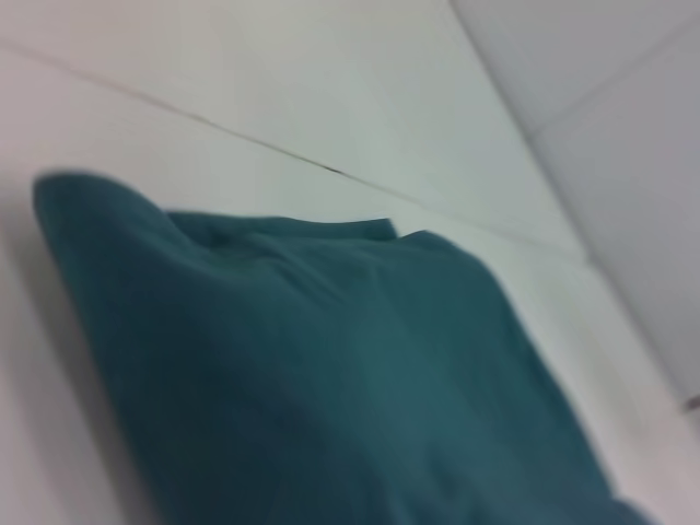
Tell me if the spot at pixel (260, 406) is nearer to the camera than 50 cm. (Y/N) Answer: Y.
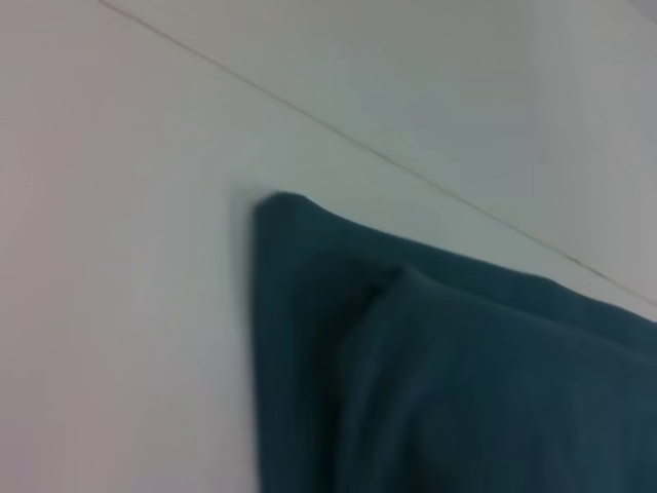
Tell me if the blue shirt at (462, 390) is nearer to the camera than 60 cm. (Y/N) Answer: Y.
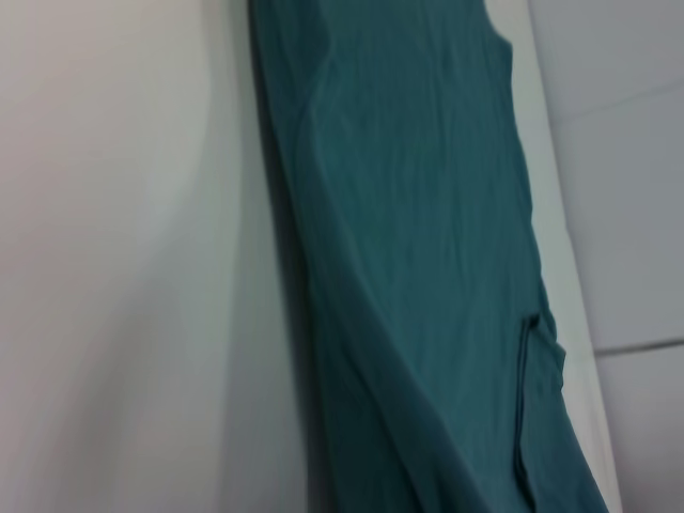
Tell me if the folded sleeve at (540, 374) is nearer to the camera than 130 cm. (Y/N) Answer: Y.
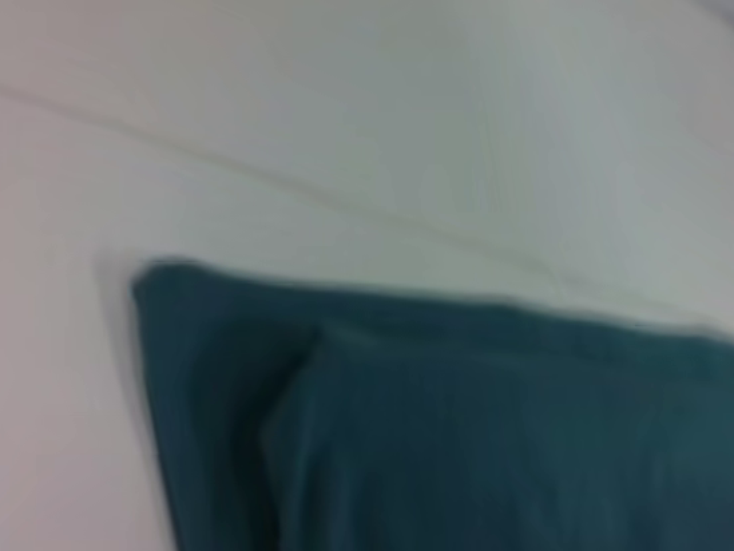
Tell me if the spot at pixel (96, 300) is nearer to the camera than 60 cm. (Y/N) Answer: Y.
